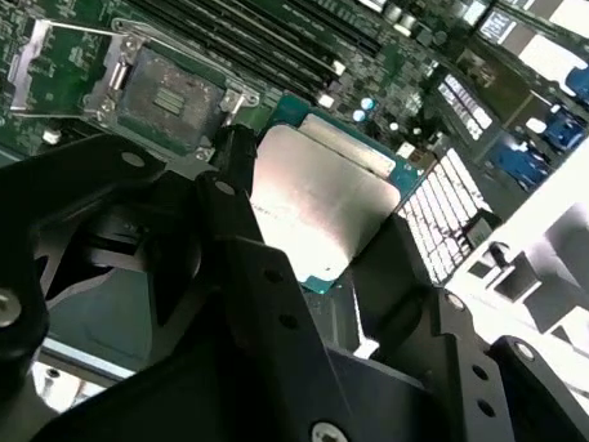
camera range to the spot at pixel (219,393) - 72 mm
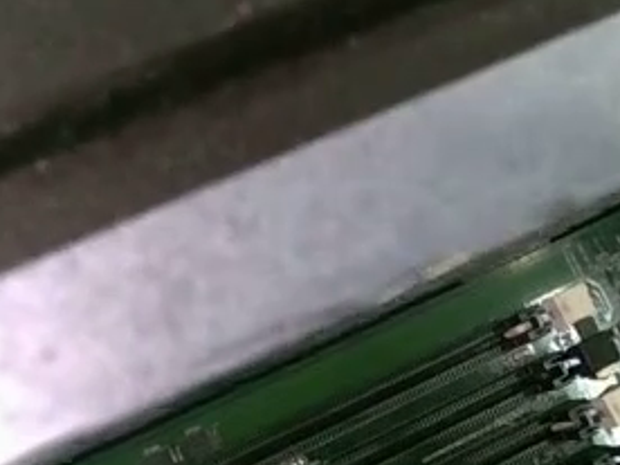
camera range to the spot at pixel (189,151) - 33 mm
